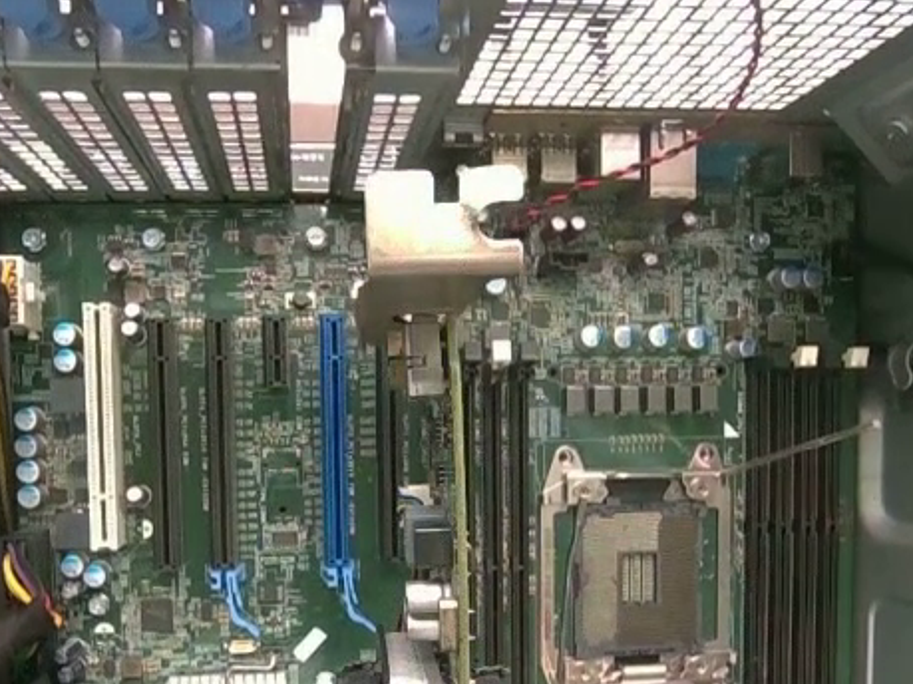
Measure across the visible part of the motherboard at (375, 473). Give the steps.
Actual span ≈ 31.5 cm
Edges: (19, 468), (850, 481)
Apparent span = √((850 − 19)² + (481 − 468)²) = 831 px
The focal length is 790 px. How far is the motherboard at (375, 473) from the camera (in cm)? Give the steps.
Depth = focal length × actual span ÷ apparent span = 790 × 31.5 ÷ 831 = 29.9 cm
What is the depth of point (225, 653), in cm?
29.0
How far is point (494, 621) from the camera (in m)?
0.295
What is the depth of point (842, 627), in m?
0.310
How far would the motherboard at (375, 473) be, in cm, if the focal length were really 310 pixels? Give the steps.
Depth = focal length × actual span ÷ apparent span = 310 × 31.5 ÷ 831 = 11.8 cm
